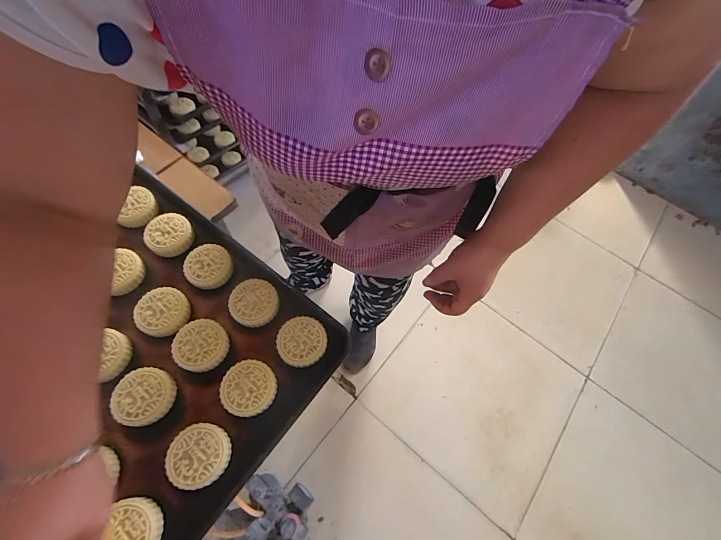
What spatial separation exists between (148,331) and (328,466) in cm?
77.0

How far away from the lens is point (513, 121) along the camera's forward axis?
0.733ft

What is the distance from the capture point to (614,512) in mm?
1017

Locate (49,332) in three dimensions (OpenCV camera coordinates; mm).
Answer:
(-219, 44, 237)

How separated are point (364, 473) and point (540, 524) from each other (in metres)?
0.53

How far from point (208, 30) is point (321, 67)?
0.06 metres

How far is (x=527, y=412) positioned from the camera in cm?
113.5

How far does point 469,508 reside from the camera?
1.01m

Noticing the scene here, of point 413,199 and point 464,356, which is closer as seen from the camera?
point 413,199

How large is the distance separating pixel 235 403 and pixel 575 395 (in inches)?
47.60

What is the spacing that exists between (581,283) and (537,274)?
195mm

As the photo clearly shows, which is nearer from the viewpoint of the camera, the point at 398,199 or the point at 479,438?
the point at 398,199

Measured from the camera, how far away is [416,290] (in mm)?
1284

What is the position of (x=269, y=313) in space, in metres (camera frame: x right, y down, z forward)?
(-0.135, 0.065, 0.499)

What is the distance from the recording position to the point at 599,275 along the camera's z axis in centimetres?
140.4

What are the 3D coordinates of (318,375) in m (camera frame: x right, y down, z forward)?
(-0.058, 0.147, 0.469)

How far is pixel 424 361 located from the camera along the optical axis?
1.20m

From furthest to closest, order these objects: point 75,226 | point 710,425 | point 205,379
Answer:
point 710,425, point 205,379, point 75,226

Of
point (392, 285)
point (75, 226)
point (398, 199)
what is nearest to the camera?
point (75, 226)

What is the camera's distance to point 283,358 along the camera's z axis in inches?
18.55

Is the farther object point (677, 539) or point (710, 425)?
point (710, 425)

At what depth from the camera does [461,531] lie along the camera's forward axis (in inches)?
38.62

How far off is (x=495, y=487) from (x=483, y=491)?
3.9 centimetres
